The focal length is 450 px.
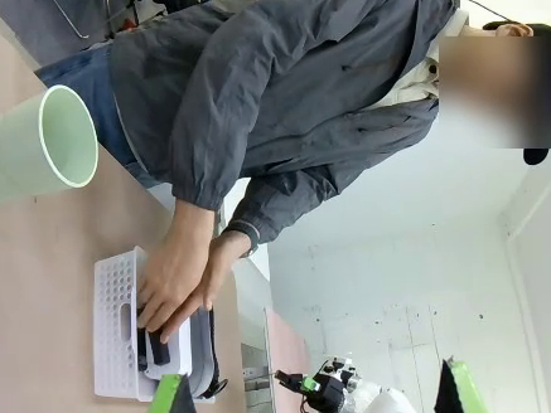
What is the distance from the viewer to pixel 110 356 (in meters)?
0.558

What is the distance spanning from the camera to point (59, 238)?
55.3cm

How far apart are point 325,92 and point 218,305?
0.624 meters

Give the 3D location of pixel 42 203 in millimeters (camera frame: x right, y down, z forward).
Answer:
(-296, -10, 528)

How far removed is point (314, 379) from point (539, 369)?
3085mm

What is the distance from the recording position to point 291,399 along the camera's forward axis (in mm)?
2195

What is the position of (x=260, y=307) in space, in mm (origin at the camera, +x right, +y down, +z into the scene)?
(-81, 527, 2327)

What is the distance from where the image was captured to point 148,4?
107.80 inches

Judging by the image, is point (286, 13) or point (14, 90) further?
point (286, 13)

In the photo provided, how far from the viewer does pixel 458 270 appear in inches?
145.20

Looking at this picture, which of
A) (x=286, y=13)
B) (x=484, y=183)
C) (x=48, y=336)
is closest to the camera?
(x=48, y=336)

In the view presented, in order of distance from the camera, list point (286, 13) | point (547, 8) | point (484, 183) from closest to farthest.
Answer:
point (286, 13) → point (547, 8) → point (484, 183)

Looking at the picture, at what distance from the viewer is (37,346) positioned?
0.457 m

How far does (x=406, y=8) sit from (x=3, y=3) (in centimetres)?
177.3

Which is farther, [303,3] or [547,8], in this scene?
[547,8]

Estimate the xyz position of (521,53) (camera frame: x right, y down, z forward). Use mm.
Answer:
(398, -262, 648)

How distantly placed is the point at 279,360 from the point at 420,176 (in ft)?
6.388

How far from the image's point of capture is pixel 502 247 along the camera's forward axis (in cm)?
372.5

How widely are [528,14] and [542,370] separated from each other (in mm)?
2690

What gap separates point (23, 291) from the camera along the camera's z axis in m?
0.458

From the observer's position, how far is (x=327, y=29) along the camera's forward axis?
2.198 feet

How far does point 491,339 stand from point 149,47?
3575 millimetres
